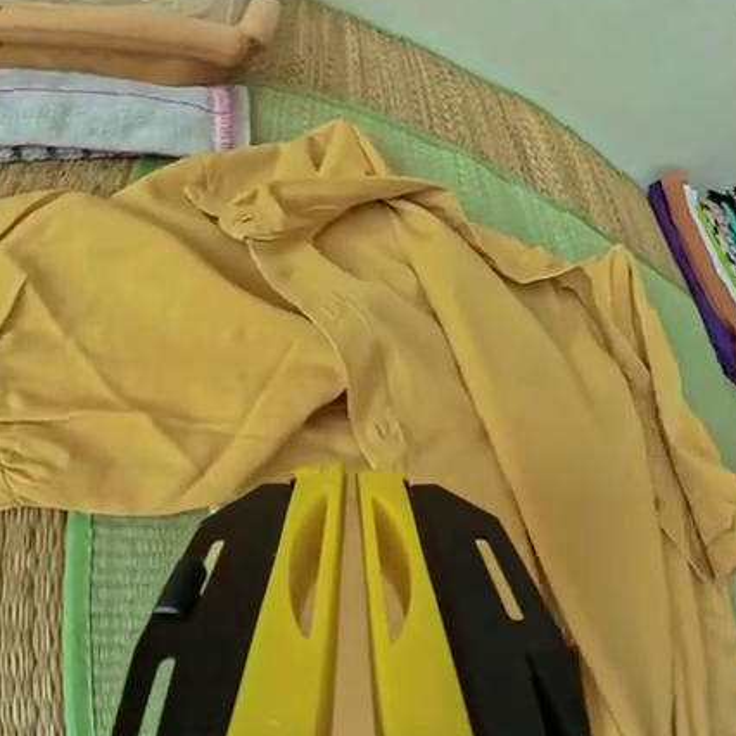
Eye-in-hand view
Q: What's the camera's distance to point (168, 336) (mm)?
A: 274 millimetres or so.
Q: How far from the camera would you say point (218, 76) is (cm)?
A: That's 42.6 centimetres.
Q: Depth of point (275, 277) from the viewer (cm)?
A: About 32.5 centimetres from the camera.
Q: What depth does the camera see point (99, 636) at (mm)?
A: The camera is 201 millimetres from point (99, 636).
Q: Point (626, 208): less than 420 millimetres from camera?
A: No.
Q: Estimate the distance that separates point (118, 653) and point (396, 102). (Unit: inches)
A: I get 26.2 inches.
